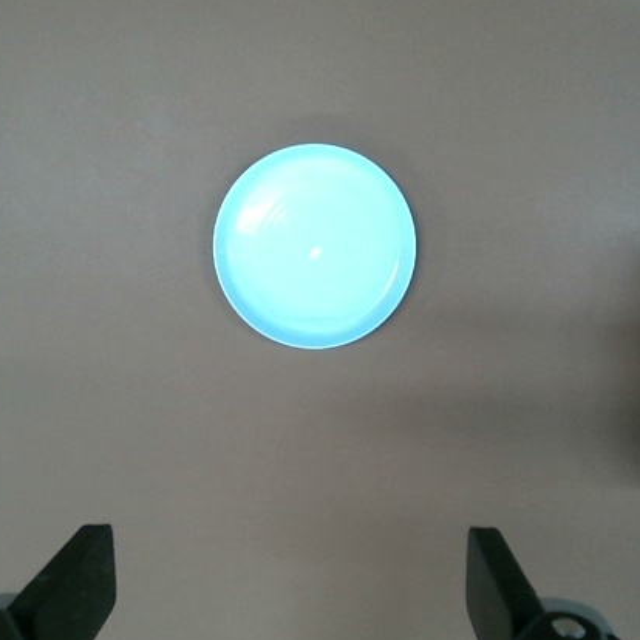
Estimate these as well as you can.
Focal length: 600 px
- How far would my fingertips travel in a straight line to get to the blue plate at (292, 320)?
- 41.3 centimeters.
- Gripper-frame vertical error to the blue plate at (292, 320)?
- 3.9 centimeters up.
